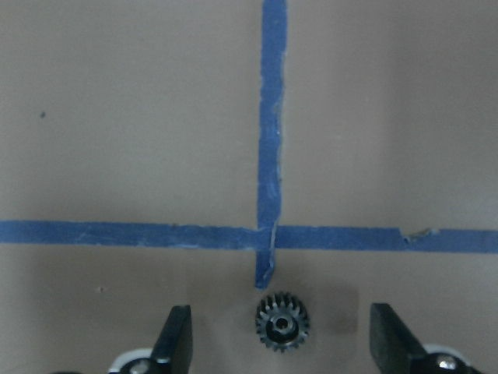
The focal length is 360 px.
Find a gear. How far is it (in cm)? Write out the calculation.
Pixel: (282, 321)
Edges: (256, 329), (306, 314)
Size in the image = √((306 − 256)² + (329 − 314)²) = 52 px
Real size ≈ 2.4 cm
Distance = focal length × real size ÷ size in the image = 360 × 2.4 ÷ 52 = 16.6 cm
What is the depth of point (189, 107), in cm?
14.5
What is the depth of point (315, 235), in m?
0.157
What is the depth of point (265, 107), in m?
0.145
